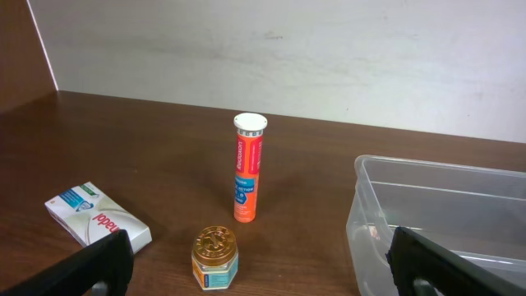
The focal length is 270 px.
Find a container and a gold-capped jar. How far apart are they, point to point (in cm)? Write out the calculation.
Container: pixel (249, 122), depth ~ 27.7 cm
Gold-capped jar: pixel (214, 251), depth ~ 23.5 cm
Gap in the image plane ~ 12.2 cm
Depth gap = 27.7 - 23.5 = 4.2 cm
Straight-line distance = sqrt(gap in the image plane**2 + depth gap**2) = sqrt(12.2**2 + 4.2**2) = 12.9 cm
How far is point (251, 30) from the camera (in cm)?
55.2
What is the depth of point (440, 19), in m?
0.507
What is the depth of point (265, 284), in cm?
26.6
